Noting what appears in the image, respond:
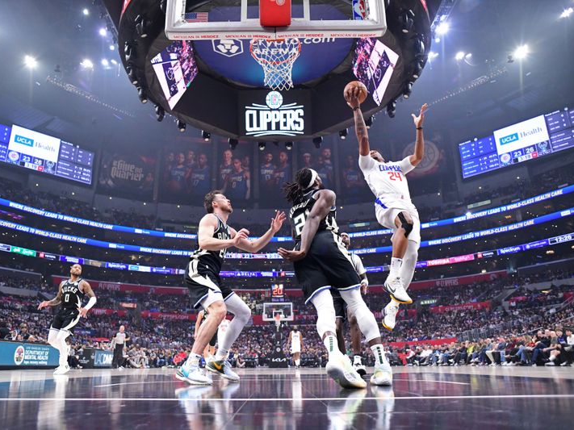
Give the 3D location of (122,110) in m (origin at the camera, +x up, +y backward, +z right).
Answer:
(10.11, -39.61, -15.87)

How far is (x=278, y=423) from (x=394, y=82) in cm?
736

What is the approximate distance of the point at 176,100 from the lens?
823 cm

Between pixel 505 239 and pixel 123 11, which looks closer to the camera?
pixel 123 11

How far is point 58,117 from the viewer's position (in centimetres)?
3829

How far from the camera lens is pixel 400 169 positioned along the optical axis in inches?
220

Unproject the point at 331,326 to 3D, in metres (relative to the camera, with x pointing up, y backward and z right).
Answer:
(-1.03, -3.85, 0.41)

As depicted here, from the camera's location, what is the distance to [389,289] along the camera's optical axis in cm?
504

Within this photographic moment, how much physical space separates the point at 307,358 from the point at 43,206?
91.5 feet

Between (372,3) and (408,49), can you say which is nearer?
(372,3)

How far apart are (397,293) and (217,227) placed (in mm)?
2309

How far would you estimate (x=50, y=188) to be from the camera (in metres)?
39.7

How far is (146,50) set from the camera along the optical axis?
290 inches

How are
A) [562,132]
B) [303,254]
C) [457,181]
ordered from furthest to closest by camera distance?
[457,181] > [562,132] > [303,254]

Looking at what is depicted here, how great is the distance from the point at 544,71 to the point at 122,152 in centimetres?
4023

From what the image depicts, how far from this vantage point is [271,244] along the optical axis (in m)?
48.7

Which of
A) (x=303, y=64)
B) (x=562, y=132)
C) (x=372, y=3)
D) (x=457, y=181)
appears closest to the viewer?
(x=372, y=3)

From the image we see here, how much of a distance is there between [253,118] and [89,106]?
116 feet

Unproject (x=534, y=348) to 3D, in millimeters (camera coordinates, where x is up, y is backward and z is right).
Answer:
(-4122, -12888, 7617)

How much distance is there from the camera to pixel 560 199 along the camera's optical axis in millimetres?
35347

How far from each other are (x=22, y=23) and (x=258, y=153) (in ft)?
77.0

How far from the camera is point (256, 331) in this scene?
126 feet
